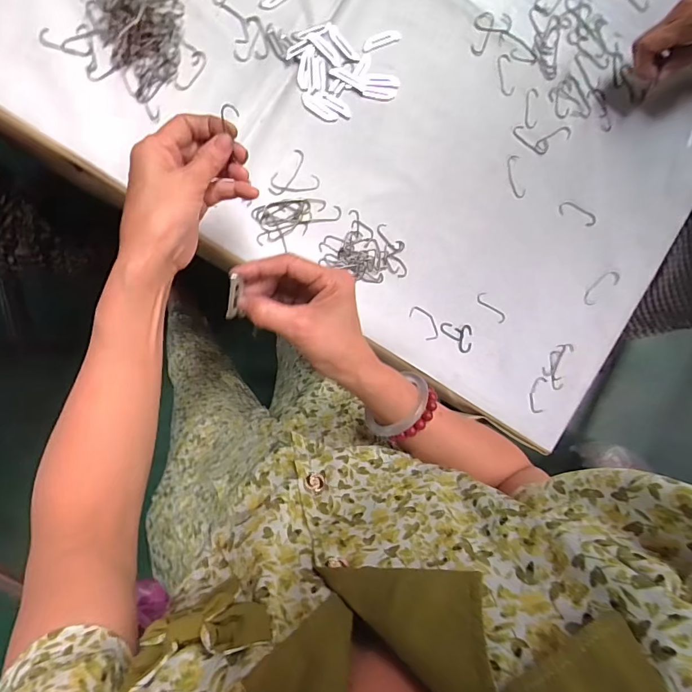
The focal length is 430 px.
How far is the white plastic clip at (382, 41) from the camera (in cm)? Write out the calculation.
Opposite edges: (362, 48), (400, 33)
Real span ~ 4.4 cm
Span in the image = sqrt((400 - 362)**2 + (48 - 33)**2) = 41 px
Depth = focal length * real span / span in the image = 430 * 4.4 / 41 = 46.1 cm
